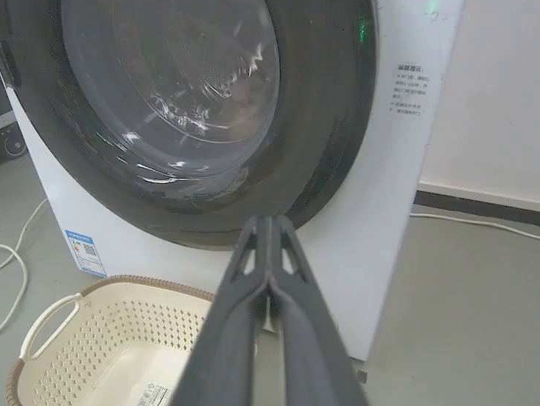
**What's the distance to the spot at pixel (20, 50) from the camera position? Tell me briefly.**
Somewhere near 455 millimeters.

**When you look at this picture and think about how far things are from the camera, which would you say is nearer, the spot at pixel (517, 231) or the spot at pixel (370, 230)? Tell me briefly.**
The spot at pixel (370, 230) is in front.

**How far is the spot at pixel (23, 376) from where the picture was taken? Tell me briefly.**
I'd say 454 millimeters.

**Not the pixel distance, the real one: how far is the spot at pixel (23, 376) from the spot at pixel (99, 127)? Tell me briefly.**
I'd say 353 millimeters.

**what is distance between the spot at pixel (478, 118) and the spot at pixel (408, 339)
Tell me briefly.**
Close to 536 millimeters.

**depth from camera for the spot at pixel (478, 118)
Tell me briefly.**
About 846 millimeters from the camera.

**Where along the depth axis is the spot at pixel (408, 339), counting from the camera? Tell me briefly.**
Roughly 669 millimeters from the viewpoint.

